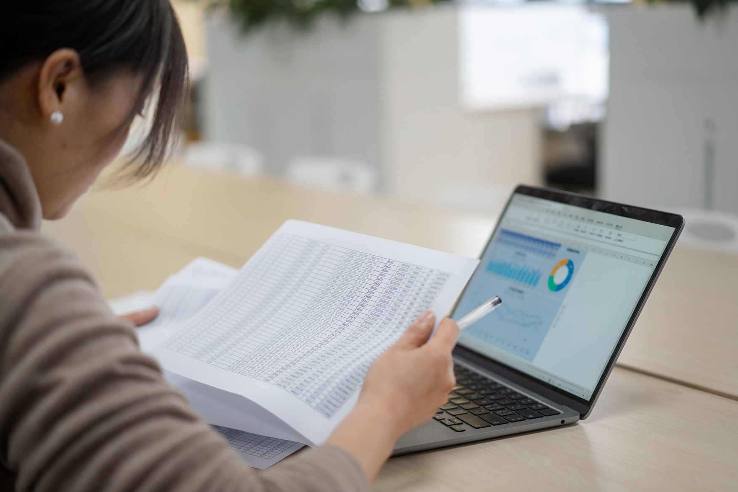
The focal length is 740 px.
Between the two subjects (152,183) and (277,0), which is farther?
(277,0)

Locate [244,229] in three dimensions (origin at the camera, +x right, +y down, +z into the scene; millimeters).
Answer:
(-294, -40, 1761)

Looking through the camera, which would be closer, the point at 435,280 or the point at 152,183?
the point at 435,280

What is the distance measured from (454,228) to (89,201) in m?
1.17

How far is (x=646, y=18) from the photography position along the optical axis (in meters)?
2.42

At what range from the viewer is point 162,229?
6.04ft

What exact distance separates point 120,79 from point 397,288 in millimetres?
311

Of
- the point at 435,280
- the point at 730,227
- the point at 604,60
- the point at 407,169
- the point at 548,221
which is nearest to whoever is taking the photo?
the point at 435,280

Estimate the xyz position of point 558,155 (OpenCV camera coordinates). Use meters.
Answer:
(1.30, -0.62, 5.07)

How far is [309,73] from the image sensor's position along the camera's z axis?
4.07 metres

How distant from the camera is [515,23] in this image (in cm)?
448

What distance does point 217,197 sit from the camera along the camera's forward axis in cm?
217

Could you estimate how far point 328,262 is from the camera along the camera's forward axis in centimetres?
79

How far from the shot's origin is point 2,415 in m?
0.44

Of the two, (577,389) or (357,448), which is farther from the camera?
(577,389)

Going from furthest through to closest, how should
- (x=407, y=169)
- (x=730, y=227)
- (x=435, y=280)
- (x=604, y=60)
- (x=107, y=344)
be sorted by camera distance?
(x=604, y=60) → (x=407, y=169) → (x=730, y=227) → (x=435, y=280) → (x=107, y=344)

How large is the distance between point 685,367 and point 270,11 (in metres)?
3.57

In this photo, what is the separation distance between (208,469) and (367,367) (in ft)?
0.72

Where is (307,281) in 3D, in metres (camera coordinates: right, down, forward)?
(-0.06, 0.04, 0.79)

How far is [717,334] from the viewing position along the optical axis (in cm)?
101

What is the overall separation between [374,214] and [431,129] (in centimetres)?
219

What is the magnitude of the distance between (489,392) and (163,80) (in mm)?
464

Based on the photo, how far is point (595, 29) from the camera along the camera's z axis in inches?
184
